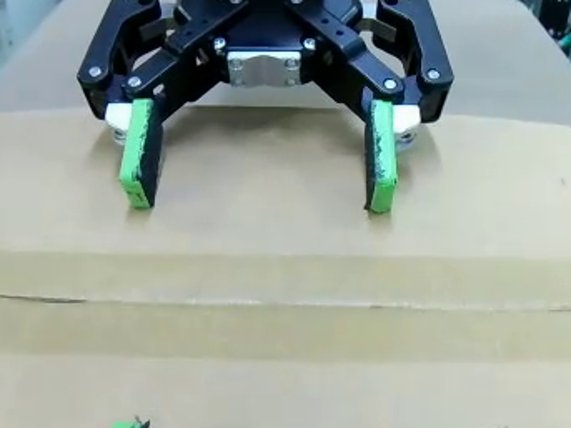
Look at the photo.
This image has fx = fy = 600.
### How much further from the camera does the spot at pixel (247, 257) appear to be than the spot at pixel (177, 365) in centimetres? Tell me briefly.
3.6cm farther.

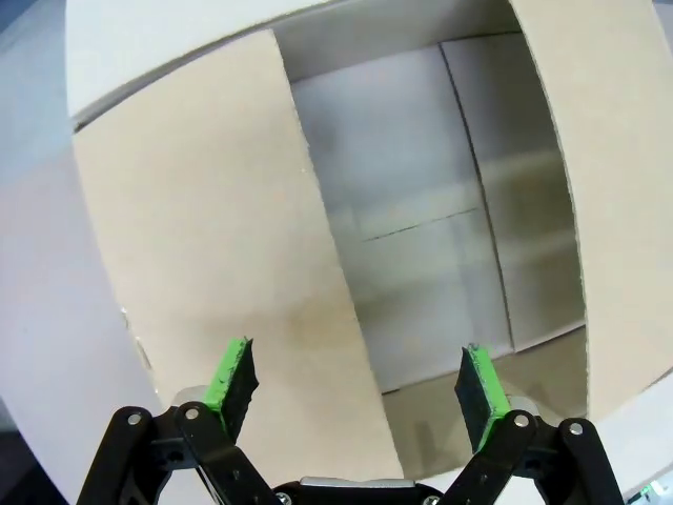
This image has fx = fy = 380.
### How much further from the camera does the spot at pixel (428, 273) appear to be than the spot at pixel (183, 253) in centimetres? Tell me briefly.
10.2cm farther.

